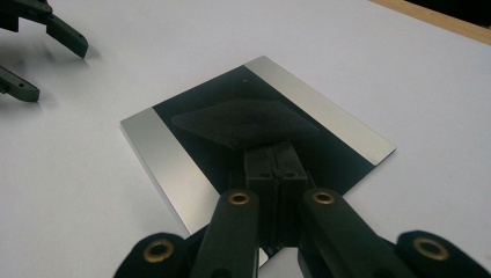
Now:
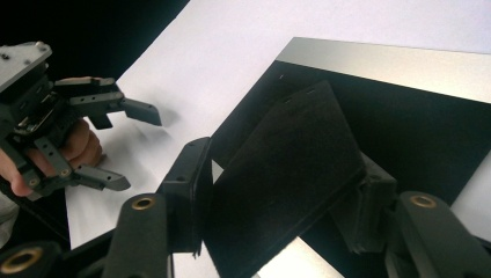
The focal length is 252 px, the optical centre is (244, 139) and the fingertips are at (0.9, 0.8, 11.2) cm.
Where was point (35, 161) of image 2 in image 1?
out of view
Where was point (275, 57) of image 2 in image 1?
[243, 62]
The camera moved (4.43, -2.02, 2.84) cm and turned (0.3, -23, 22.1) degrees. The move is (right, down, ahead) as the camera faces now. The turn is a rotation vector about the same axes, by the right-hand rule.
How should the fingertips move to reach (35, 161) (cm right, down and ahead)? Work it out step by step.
Same point in image 1: out of view, so can't triangulate
Depth by eye ≈ 22.1 cm
Right of the camera ≈ -18.5 cm
Down from the camera ≈ 1.9 cm
Offset = (right, down, depth) − fingertips = (-18.5, 1.9, 22.1) − (0.9, 0.8, 11.2) = (-19.4, 1.1, 10.9) cm
If I closed now, would that point be between the fingertips? no
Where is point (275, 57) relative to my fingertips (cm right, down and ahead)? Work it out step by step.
Same point in image 1: (243, 62)
Lens distortion: small
Corrected for the turn = (243, 62) rotated by (-0.3, 23, -22.1) degrees = (315, 45)
Shift in x = 315 − 275 = 40 px
Pixels from centre = 315 − 244 = 71 px
Depth = (focal length × move right − pixels from centre × move ahead) / shift = (252 × 4.43 − 71 × 2.84) / 40 = (1116.36 − 201.64) / 40 = 914.72 / 40 = 22.9 cm
Right of the camera = (x − centre x) × depth / focal length = (275 − 244) × 22.9 / 252 = 2.8 cm
Down from the camera = (y − centre y) × depth / focal length = (57 − 139) × 22.9 / 252 = -7.5 cm
Offset = (right, down, depth) − fingertips = (2.8, -7.5, 22.9) − (0.9, 0.8, 11.2) = (1.9, -8.3, 11.7) cm
If I closed now, would that point be between the fingertips? no
